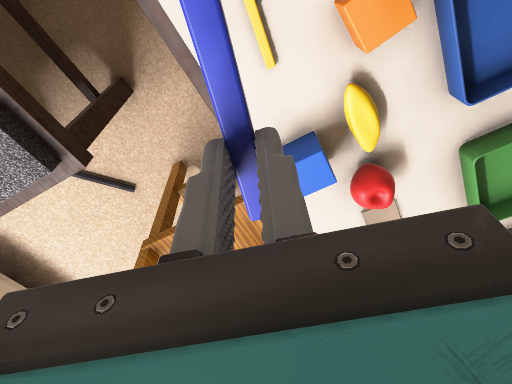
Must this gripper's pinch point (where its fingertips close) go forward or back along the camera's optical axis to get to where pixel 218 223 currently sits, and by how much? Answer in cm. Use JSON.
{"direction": "back", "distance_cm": 5.2}

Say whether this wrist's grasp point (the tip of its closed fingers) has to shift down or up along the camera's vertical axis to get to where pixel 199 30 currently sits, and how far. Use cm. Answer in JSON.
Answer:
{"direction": "up", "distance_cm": 3.9}

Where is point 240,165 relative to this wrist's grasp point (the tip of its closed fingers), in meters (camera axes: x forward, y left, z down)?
(-0.004, 0.002, 0.007)

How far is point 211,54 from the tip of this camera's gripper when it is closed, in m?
0.048

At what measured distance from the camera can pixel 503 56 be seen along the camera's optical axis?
0.326 metres

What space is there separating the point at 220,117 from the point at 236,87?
0.048 ft

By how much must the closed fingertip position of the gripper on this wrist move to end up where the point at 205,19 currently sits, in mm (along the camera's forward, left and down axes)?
(-41, 13, -41)

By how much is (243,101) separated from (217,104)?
0.036 ft

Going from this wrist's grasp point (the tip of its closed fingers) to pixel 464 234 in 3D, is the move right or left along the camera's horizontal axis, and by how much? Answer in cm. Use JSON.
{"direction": "right", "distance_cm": 4.5}

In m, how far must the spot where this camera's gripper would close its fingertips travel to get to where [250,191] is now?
0.021

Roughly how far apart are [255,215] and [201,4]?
3.92 inches

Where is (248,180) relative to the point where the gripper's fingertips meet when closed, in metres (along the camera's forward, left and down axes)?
(0.001, -0.002, 0.014)

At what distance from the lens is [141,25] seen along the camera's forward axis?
968 mm

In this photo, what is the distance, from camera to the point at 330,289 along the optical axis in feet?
0.182

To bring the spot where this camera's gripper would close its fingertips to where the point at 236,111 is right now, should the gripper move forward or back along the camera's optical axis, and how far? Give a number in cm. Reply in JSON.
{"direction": "back", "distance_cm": 2.0}

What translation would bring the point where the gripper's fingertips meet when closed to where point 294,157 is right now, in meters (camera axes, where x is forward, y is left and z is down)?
(0.198, -0.049, -0.019)

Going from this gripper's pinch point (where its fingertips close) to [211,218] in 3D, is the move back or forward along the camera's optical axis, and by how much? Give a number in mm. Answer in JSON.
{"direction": "back", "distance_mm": 51}

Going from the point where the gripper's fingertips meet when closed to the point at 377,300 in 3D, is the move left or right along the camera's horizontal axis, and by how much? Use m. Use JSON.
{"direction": "right", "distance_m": 0.026}

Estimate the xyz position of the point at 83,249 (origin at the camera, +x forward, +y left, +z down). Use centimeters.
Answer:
(155.7, 87.2, 29.1)

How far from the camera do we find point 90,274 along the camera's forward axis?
1675mm
